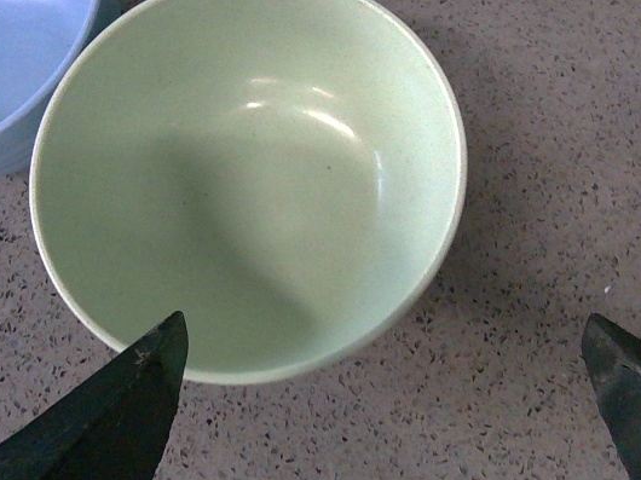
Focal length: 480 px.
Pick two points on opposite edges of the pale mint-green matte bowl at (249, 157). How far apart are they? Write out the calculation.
Physical size: about 13.0 cm
Edge pixels: (53, 97), (444, 254)
Size in pixels = sqrt((444 - 53)^2 + (254 - 97)^2) = 421 px
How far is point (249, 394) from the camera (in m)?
0.181
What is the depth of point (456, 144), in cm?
14.2
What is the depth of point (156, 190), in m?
0.191
